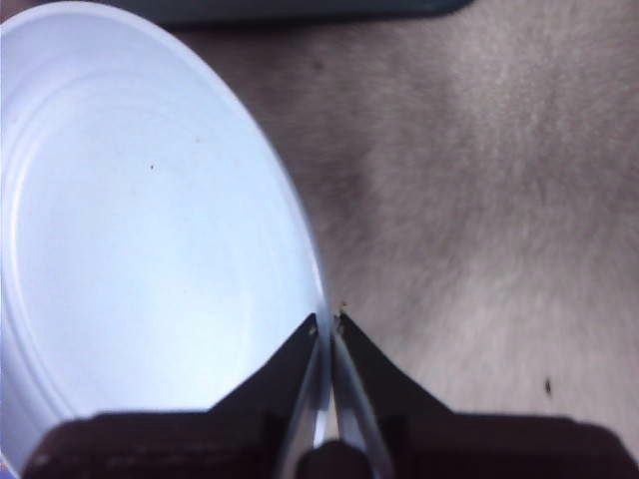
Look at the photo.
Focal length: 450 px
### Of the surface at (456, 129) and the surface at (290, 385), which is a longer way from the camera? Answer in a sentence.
Of the surface at (456, 129) and the surface at (290, 385), the one farther from the camera is the surface at (456, 129).

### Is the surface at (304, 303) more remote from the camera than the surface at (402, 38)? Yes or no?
No

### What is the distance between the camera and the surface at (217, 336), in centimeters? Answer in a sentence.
The surface at (217, 336) is at a depth of 16.8 cm.

